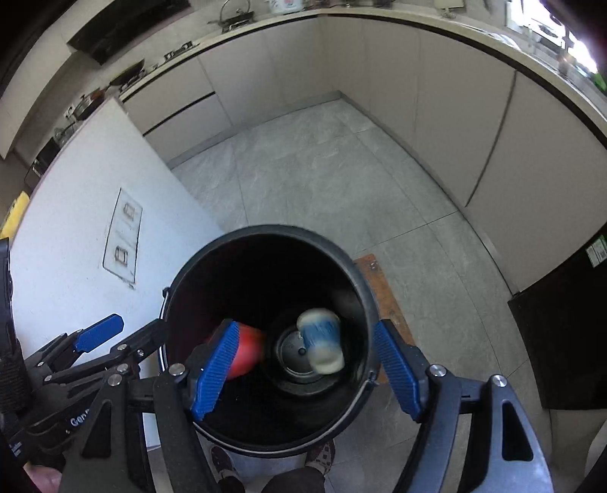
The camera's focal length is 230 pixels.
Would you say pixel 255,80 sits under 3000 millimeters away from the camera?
Yes
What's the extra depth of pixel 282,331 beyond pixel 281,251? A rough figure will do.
104 millimeters
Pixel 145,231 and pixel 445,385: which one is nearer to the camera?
Pixel 445,385
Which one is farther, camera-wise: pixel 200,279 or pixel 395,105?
Pixel 395,105
